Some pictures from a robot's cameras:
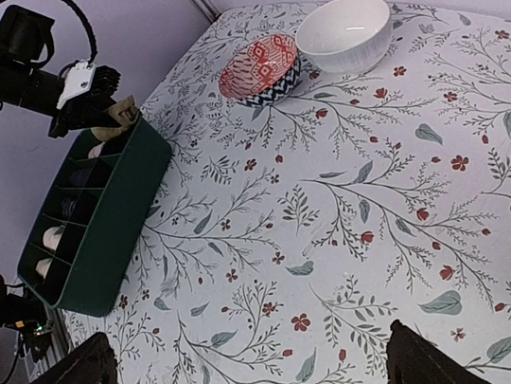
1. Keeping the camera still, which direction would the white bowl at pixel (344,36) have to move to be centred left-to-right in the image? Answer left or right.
Left.
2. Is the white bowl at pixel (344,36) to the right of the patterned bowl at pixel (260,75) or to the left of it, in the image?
Right.
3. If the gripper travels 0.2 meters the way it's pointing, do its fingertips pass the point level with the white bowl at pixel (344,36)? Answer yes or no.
No.
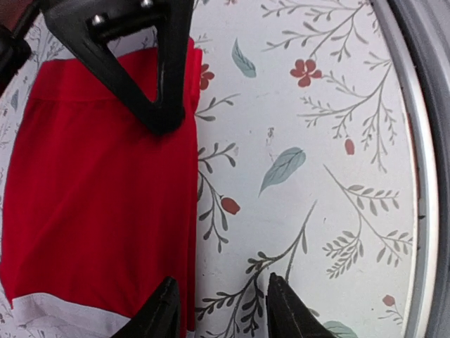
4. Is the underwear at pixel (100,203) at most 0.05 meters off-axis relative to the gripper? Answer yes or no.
No.
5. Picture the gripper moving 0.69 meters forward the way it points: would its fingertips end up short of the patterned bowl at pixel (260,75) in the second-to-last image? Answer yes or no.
No.
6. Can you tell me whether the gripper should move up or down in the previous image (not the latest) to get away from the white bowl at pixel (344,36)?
Down.
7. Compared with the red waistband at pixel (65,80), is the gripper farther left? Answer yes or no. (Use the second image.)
No.
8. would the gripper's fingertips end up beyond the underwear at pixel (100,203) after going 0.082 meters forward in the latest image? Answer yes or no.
Yes.
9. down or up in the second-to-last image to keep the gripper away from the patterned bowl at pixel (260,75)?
Down.
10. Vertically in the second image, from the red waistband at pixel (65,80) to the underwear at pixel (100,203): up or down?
Down.
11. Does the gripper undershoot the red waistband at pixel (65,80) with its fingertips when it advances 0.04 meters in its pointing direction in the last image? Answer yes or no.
Yes.
